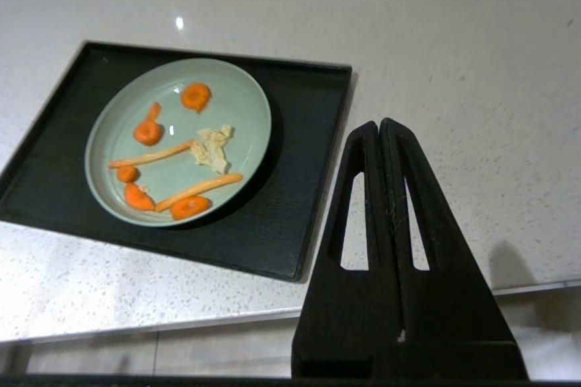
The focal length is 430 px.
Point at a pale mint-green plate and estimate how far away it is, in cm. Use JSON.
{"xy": [239, 108], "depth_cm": 45.1}
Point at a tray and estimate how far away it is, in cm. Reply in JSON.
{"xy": [251, 239], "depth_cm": 37.4}
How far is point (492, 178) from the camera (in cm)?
38.5
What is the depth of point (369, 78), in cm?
45.0
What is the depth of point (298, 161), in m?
0.41
